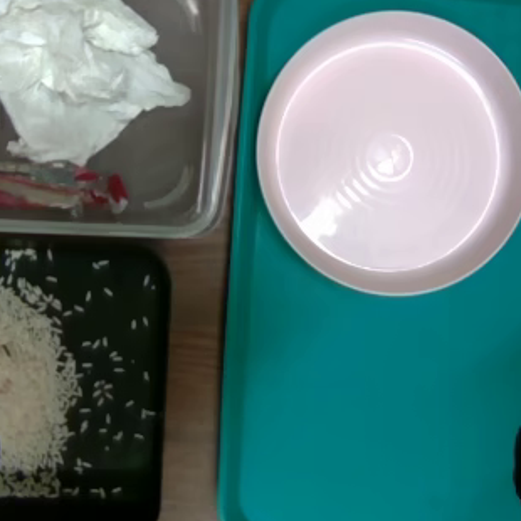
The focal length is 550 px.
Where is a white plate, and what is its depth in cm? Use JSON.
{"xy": [397, 128], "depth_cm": 37.7}
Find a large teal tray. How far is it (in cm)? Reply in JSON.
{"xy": [385, 389], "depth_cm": 38.2}
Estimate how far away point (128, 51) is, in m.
0.343
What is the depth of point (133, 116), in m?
0.350
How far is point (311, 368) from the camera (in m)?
0.378
